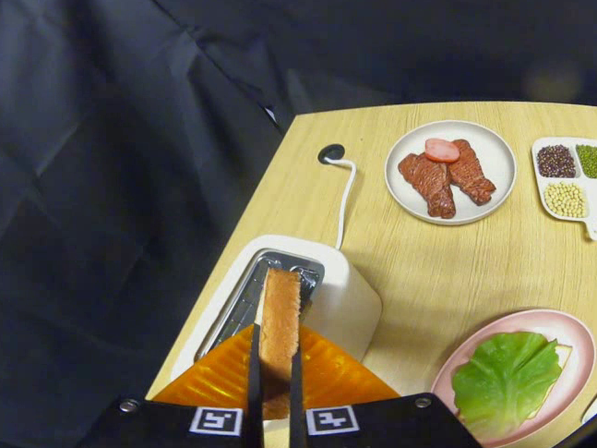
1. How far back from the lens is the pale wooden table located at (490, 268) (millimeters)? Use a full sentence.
From the lens, the pale wooden table located at (490, 268) is about 333 mm away.
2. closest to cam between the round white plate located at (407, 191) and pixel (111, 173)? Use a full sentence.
The nearer to the camera, of the round white plate located at (407, 191) and pixel (111, 173), is the round white plate located at (407, 191).
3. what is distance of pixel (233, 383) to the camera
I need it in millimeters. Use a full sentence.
Pixel (233, 383) sits 90 mm from the camera.
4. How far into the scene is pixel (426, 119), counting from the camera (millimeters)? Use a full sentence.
Along the camera's viewing axis, pixel (426, 119) is 530 mm out.
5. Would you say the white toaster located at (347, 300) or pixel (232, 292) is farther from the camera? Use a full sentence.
Of the two, the white toaster located at (347, 300) and pixel (232, 292), the farther is pixel (232, 292).
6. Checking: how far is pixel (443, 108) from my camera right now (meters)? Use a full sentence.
Pixel (443, 108) has a depth from the camera of 0.526 m.
